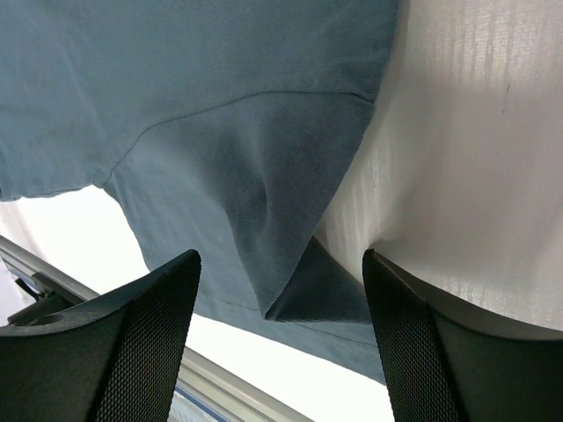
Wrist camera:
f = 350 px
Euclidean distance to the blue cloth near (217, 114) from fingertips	71 mm
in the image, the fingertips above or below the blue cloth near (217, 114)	below
